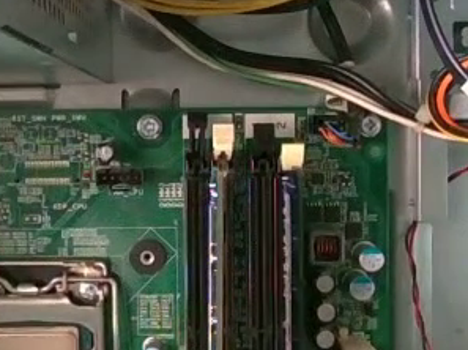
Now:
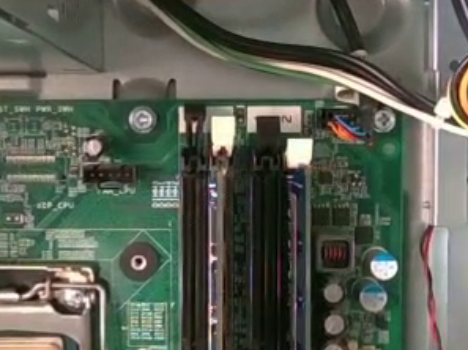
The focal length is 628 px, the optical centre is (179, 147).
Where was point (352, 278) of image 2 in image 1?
[343, 270]
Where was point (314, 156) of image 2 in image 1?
[306, 159]
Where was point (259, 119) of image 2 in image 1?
[256, 125]
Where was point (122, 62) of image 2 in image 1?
[129, 73]
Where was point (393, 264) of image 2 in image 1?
[380, 256]
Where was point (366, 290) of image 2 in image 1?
[355, 281]
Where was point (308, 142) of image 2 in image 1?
[300, 147]
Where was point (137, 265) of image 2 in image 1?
[146, 260]
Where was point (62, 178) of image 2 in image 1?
[76, 181]
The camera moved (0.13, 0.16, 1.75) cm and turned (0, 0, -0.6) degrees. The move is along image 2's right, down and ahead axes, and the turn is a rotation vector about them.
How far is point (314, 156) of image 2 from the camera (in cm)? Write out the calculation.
Match in image 1: (306, 159)
Lens distortion: small
Without the rotation = (306, 159) rotated by (0, 0, 0.6) degrees = (306, 160)
Shift in x = 306 - 314 = -8 px, too small to triangulate
Depth by eye: about 18.9 cm
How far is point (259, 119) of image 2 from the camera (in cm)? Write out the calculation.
Match in image 1: (256, 125)
Lens distortion: small
Without the rotation = (256, 125) rotated by (0, 0, 0.6) degrees = (256, 126)
Shift in y = 126 - 119 = 7 px, too small to triangulate
Depth by eye: about 17.2 cm
